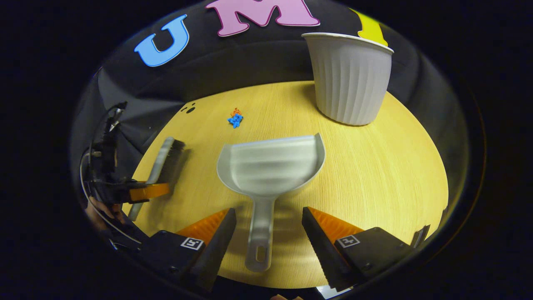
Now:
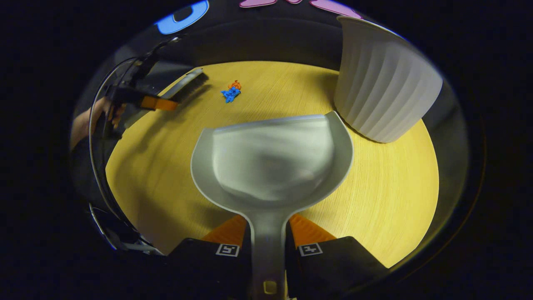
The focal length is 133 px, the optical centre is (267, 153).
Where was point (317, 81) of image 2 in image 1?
[300, 94]
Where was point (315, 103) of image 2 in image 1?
[305, 112]
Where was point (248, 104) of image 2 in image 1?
[253, 125]
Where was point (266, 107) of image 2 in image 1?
[269, 123]
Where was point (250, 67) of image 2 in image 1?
[240, 95]
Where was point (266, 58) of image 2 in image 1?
[250, 85]
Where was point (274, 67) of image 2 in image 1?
[261, 91]
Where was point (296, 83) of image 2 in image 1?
[284, 100]
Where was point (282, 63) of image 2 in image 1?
[266, 86]
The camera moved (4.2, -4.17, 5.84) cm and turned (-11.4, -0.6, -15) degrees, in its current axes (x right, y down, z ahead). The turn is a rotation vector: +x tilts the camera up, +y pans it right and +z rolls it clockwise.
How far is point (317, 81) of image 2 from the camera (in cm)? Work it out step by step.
In image 1: (300, 94)
Lens distortion: too large to triangulate
Depth by eye ≈ 30.7 cm
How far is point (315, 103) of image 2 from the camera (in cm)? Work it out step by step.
In image 1: (305, 112)
Lens distortion: too large to triangulate
Depth by eye ≈ 25.9 cm
